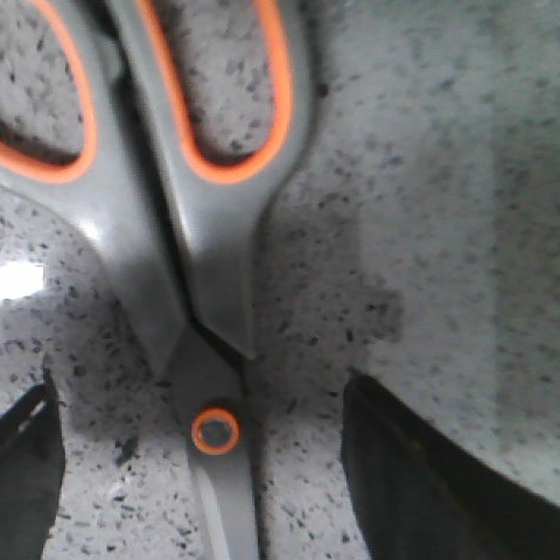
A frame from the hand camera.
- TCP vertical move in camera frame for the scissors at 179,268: up
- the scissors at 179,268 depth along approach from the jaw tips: 1.5 cm
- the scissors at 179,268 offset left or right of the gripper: left: 0.6 cm
